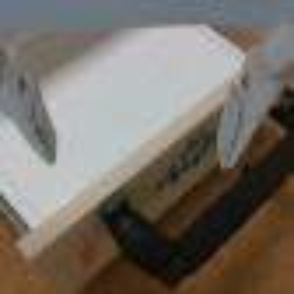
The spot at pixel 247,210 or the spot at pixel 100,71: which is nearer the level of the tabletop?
the spot at pixel 100,71

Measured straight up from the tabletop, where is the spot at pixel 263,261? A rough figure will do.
0 millimeters

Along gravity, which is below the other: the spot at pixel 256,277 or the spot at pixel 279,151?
the spot at pixel 256,277

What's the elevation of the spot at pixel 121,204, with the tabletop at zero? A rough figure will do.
174 millimeters

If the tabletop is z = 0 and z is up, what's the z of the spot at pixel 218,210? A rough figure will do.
160 millimeters

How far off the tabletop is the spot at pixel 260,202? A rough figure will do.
153 millimeters

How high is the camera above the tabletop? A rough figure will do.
427 millimeters

